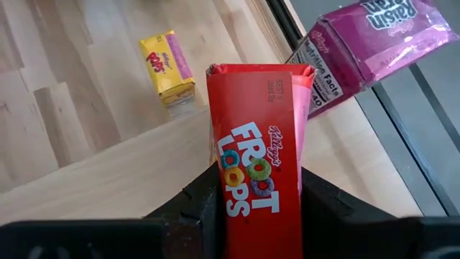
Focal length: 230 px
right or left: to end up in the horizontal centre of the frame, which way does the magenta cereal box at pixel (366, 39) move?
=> left
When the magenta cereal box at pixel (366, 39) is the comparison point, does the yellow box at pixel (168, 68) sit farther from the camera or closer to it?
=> farther
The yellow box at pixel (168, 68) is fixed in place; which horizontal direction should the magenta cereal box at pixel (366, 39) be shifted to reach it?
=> left
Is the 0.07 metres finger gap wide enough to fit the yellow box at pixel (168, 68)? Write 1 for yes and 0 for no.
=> 1
